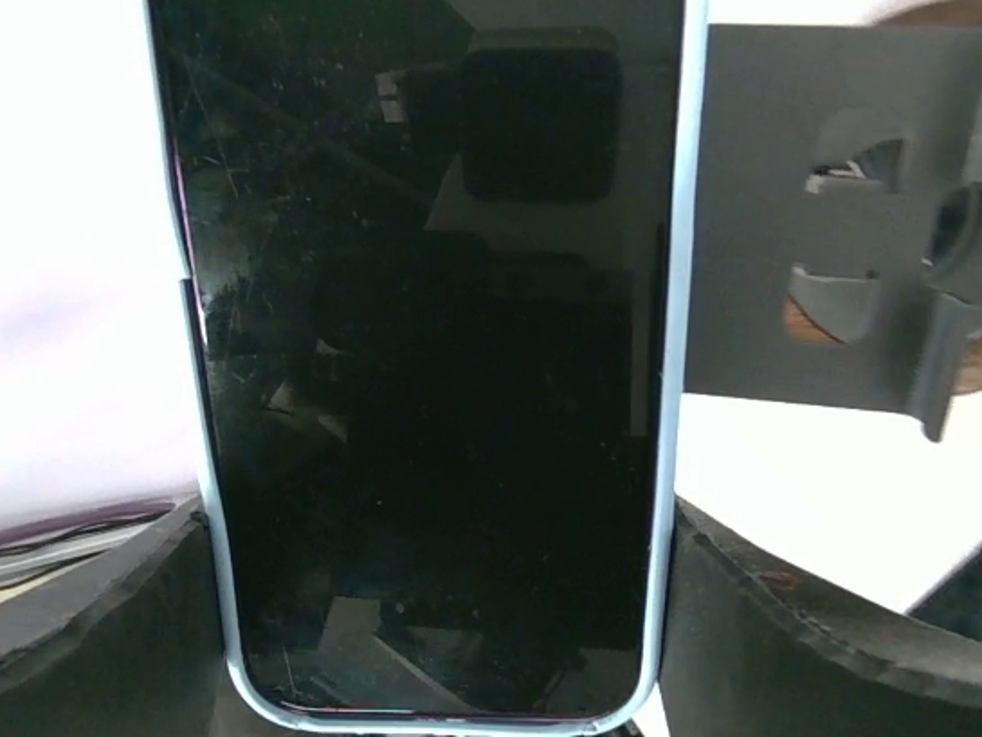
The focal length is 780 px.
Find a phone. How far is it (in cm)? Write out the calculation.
Location: (429, 118)
Opposite edges: (195, 351), (681, 351)
Apparent size = 681 − 195 = 486 px
Real size ≈ 6.7 cm
Distance = focal length × real size ÷ apparent size = 780 × 6.7 ÷ 486 = 10.8 cm
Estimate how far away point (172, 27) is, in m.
0.096
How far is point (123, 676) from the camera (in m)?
0.088
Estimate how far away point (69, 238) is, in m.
0.478
